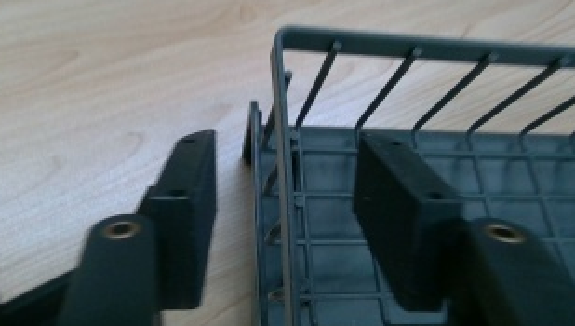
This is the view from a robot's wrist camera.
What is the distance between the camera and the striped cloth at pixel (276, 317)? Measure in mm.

I can't see the striped cloth here.

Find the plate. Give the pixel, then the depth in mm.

I don't see any plate in this image.

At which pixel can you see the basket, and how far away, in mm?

(505, 176), 233 millimeters

